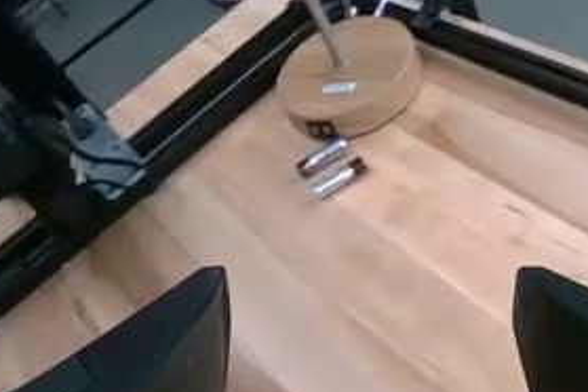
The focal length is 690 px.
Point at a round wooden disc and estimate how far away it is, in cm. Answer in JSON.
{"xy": [350, 95], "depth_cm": 62.2}
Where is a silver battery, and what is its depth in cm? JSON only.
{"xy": [317, 163], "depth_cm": 61.0}
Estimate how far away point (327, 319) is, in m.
0.513
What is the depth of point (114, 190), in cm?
68.8
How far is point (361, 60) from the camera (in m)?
0.649
